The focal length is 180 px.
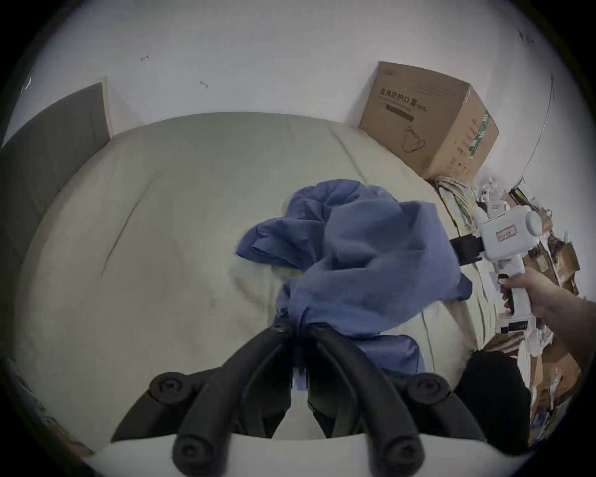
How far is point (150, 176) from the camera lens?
286mm

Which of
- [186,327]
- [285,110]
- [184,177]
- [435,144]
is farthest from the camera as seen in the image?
[285,110]

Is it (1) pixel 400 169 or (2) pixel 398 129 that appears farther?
(2) pixel 398 129

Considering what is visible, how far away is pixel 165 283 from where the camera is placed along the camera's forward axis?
17.0 cm

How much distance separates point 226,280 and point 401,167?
732 mm

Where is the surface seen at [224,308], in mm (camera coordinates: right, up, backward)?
(-80, -74, -171)

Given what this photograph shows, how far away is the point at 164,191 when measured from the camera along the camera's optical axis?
26.5 cm

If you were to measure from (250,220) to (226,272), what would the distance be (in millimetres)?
91

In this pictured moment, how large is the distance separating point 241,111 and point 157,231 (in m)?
0.832

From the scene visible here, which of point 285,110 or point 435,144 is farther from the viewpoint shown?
point 285,110

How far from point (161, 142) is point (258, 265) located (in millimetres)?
565

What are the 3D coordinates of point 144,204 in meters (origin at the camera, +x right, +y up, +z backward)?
(-0.277, 0.063, -0.235)

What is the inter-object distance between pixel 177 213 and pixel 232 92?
0.811 m

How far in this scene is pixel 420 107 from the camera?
515 mm

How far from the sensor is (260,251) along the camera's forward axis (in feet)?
0.675

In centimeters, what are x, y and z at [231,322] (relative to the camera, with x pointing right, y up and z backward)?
(-7.0, -8.7, -16.4)

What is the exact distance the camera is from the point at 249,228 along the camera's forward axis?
0.248 meters

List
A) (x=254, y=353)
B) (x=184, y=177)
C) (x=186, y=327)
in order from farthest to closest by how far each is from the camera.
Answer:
1. (x=184, y=177)
2. (x=186, y=327)
3. (x=254, y=353)

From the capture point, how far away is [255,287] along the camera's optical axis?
195 mm

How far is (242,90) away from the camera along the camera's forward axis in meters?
0.647

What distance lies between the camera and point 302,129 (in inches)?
24.47

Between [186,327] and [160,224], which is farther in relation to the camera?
[160,224]

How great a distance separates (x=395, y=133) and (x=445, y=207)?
0.472 metres
